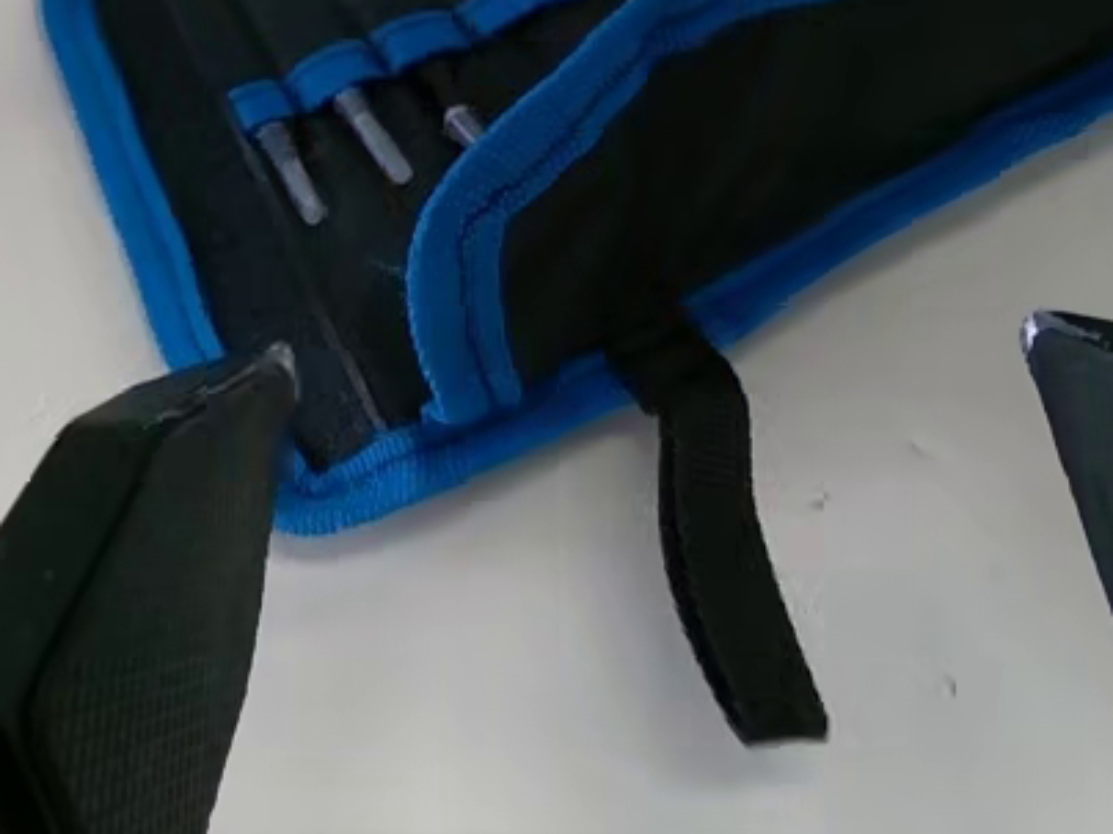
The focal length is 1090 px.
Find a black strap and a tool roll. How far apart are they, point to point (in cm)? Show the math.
Black strap: at (725, 540), depth ≈ 14.4 cm
Tool roll: at (781, 108), depth ≈ 15.4 cm
Difference in the image plane ≈ 6.0 cm
Depth difference = 15.4 - 14.4 = 1.0 cm
Straight-line distance = √(difference in the image plane² + depth difference²) = √(6.0² + 1.0²) = 6.1 cm
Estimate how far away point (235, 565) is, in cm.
8.4
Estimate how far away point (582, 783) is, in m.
0.14
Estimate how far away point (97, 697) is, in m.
0.06
